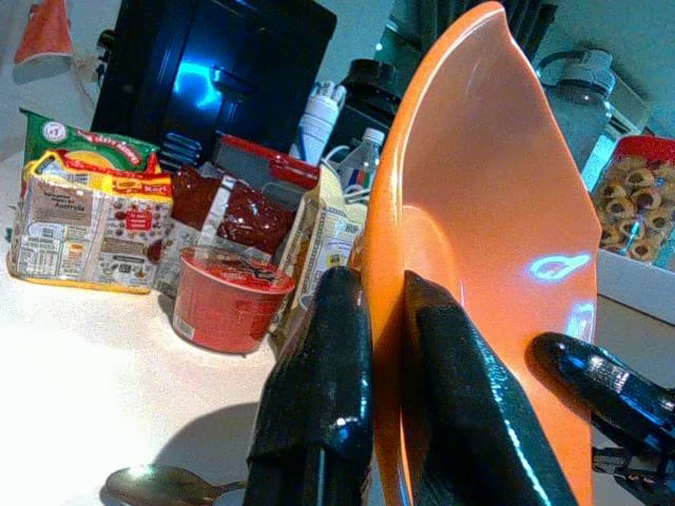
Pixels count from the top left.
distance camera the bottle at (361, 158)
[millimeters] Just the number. 614
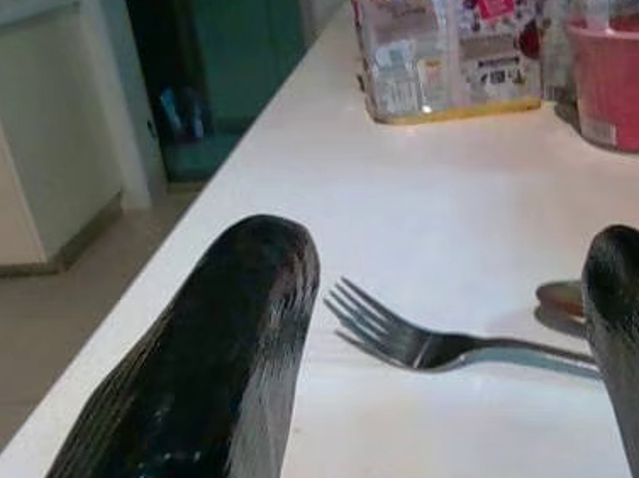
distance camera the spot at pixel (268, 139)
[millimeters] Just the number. 564
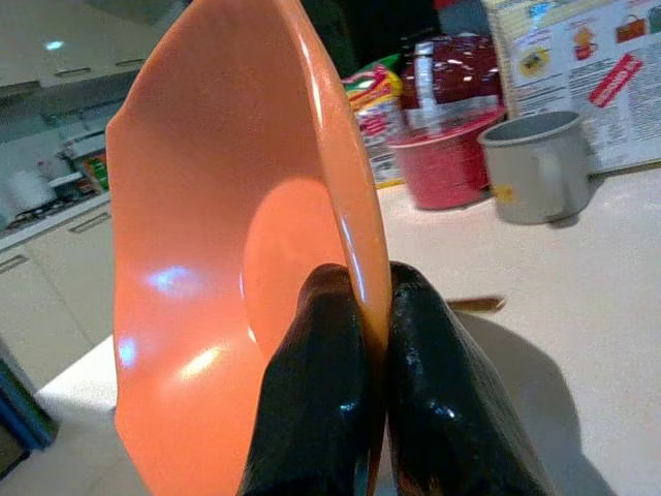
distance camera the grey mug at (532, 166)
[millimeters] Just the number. 333
